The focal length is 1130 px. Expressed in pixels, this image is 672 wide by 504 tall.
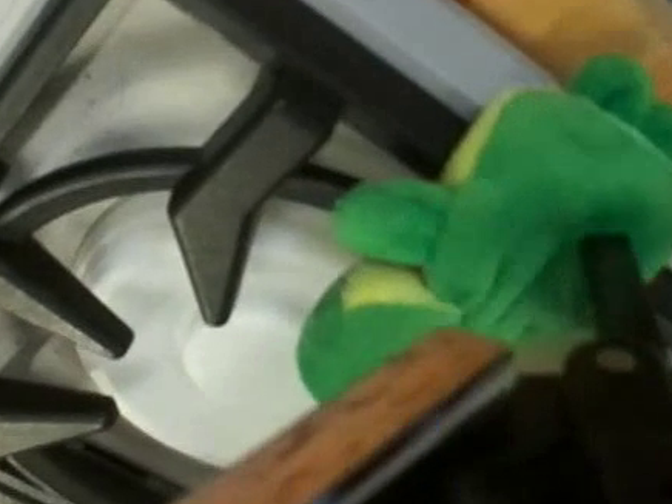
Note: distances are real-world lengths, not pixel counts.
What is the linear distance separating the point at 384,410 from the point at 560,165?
0.180 ft

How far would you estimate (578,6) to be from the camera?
7.02 inches

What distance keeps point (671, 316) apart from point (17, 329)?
120 mm

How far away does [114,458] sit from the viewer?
0.251 m

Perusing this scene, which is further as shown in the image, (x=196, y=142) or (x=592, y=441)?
(x=196, y=142)

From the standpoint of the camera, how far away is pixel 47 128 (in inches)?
7.57

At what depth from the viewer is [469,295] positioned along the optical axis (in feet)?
0.524

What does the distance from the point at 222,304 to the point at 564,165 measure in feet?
0.212

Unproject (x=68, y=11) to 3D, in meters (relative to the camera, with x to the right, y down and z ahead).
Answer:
(-0.038, -0.035, 0.170)

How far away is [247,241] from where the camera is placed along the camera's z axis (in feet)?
0.605

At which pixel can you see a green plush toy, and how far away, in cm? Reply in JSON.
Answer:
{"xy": [571, 176], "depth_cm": 15.6}

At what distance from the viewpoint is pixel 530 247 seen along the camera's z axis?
6.23 inches

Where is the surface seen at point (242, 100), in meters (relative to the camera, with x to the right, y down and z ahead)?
(-0.014, -0.024, 0.179)

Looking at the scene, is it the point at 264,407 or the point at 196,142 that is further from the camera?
the point at 264,407

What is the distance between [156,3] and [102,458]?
116mm

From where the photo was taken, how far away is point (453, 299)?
16.0 centimetres

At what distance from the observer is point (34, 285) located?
0.648ft
